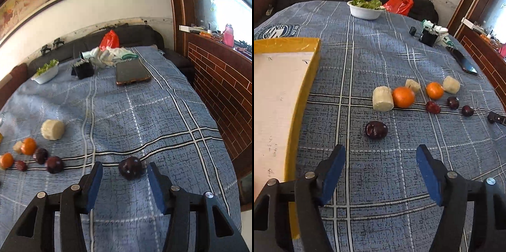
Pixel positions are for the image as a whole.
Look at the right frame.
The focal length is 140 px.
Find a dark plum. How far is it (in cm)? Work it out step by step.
Location: (376, 129)
Edge pixels: (364, 130), (387, 130)
Apparent size = 387 − 364 = 23 px
Real size ≈ 3.0 cm
Depth = focal length × real size ÷ apparent size = 140 × 3.0 ÷ 23 = 18.3 cm
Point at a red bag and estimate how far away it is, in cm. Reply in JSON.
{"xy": [400, 4], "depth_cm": 84.5}
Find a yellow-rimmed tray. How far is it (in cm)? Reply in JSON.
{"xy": [306, 75], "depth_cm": 16.6}
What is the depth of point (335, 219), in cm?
11.0
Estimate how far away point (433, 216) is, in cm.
13.5
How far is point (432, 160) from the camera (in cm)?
8.8
